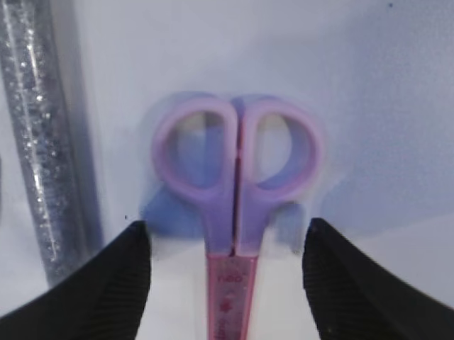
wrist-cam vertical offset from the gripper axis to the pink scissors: Up by 1.0 centimeters.
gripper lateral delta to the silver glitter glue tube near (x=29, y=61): Left by 5.1 centimeters.
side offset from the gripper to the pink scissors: Right by 0.4 centimeters.
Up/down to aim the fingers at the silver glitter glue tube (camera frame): Up.
